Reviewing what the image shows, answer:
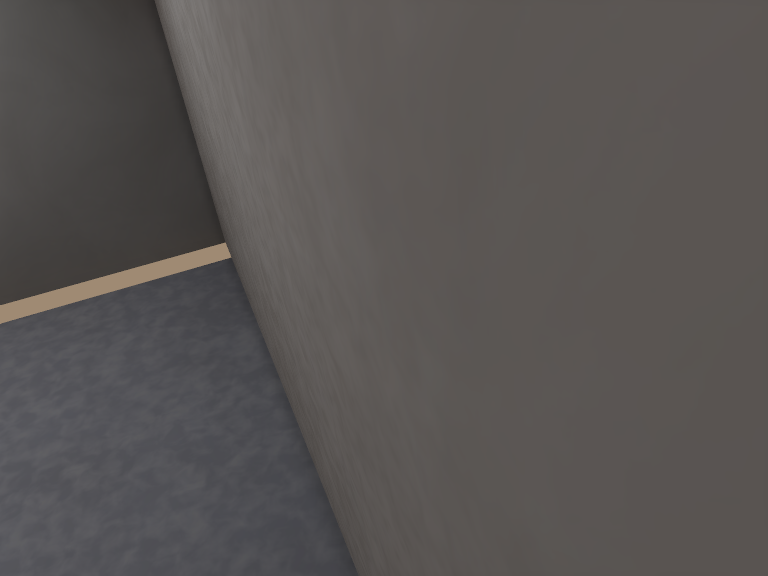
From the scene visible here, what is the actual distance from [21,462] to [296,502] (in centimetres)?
74.4

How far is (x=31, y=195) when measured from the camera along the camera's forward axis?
201.3 centimetres

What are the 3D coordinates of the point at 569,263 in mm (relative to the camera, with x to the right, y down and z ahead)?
(52, -7, 169)

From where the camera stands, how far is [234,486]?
138.6 centimetres

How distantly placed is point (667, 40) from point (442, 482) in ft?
1.001

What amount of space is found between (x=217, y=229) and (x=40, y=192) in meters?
0.601

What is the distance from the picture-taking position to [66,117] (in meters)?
1.938

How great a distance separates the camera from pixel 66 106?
192.3cm

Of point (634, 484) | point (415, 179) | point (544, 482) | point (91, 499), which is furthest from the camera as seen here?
point (91, 499)

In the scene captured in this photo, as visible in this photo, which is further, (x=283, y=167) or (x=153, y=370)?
(x=153, y=370)

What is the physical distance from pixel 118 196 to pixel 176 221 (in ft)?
0.713

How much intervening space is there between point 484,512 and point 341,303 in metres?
0.234

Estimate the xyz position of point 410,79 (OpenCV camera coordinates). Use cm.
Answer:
(1.0, -8.1, 23.3)

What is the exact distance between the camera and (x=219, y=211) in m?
2.051

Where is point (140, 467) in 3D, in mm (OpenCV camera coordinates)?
(-592, 436, 1462)

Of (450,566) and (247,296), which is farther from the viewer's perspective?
(247,296)

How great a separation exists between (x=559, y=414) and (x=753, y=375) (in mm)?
86

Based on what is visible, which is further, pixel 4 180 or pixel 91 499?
pixel 4 180

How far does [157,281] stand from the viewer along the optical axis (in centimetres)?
217.4

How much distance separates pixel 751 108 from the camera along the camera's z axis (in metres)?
0.103

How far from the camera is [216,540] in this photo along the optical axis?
50.18 inches

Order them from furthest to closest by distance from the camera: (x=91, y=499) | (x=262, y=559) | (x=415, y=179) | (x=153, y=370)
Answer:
1. (x=153, y=370)
2. (x=91, y=499)
3. (x=262, y=559)
4. (x=415, y=179)

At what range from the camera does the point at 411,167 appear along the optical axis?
0.260 metres
